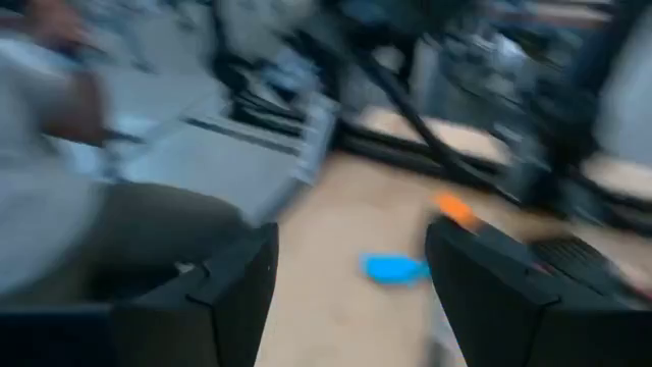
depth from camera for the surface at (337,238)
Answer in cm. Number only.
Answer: 47
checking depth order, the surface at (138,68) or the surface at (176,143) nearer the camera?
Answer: surface at (176,143)
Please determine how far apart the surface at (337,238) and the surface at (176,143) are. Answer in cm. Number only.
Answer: 197
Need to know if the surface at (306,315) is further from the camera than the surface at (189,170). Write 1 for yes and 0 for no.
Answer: 0
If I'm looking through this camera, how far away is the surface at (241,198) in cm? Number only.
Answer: 173
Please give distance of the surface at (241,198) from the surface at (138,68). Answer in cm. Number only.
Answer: 225
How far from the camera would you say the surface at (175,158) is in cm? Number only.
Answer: 202
